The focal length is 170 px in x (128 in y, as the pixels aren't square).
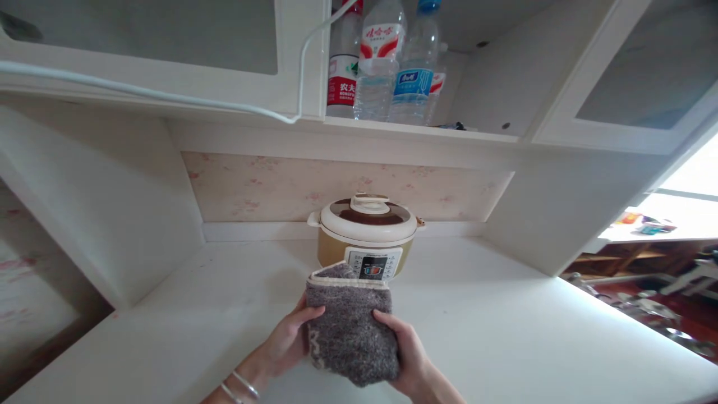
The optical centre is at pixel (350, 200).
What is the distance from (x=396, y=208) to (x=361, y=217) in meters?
0.132

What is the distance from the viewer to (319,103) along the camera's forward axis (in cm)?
23.7

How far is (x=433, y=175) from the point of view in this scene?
2.244ft

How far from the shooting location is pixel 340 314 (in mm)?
293

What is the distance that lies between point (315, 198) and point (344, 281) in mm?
404

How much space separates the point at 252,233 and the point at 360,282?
542 mm

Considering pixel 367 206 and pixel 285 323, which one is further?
pixel 367 206

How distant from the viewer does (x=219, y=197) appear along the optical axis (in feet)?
1.965

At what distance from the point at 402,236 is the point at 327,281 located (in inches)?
8.09

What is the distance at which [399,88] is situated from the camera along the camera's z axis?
299mm

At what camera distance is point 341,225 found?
0.400 metres

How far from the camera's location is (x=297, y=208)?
66.4cm

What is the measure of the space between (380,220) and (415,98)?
321mm

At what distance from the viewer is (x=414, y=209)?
2.516ft

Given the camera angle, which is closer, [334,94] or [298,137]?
[334,94]

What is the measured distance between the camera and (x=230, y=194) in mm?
596

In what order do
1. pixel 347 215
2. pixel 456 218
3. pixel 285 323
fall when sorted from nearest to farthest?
pixel 285 323 < pixel 347 215 < pixel 456 218

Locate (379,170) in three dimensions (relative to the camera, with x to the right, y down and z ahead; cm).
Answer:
(10.8, -14.7, 63.6)

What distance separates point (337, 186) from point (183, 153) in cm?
46.9

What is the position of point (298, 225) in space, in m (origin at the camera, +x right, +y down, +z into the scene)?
(-0.214, 0.133, 0.732)

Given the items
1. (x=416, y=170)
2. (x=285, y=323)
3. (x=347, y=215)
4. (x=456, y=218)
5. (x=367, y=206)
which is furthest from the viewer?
(x=456, y=218)

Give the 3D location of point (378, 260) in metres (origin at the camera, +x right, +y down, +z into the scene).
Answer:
(0.066, 0.180, 0.398)

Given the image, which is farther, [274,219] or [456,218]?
[456,218]
